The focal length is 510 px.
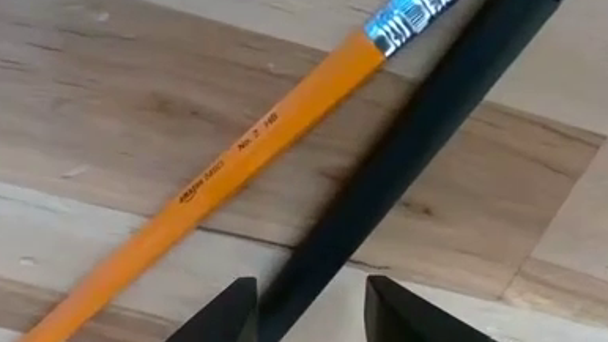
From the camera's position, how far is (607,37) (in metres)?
0.093

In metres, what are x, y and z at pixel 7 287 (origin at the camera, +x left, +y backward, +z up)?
(0.072, -0.116, -0.028)

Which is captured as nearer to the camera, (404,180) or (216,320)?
(216,320)

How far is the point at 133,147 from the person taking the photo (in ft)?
0.330

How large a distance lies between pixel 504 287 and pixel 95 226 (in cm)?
9.3

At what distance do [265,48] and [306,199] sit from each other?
0.032 metres

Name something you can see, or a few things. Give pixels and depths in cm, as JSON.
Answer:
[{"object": "black pen", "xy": [418, 101], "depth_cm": 9.6}, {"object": "orange pencil", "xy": [230, 180], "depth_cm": 10.2}]

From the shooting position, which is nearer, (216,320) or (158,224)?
(216,320)

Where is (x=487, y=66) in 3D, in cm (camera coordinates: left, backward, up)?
(-3.2, -9.2, 1.8)

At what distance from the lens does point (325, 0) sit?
9.0 cm

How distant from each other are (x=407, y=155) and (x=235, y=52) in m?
0.037

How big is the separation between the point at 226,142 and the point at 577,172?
0.229 ft

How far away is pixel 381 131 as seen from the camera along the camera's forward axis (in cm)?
10.0

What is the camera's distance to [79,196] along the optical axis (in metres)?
0.105

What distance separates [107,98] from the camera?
0.315 feet

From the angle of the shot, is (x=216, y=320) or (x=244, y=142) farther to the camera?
(x=244, y=142)

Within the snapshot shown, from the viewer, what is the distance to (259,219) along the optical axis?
109mm

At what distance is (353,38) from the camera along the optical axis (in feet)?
0.300
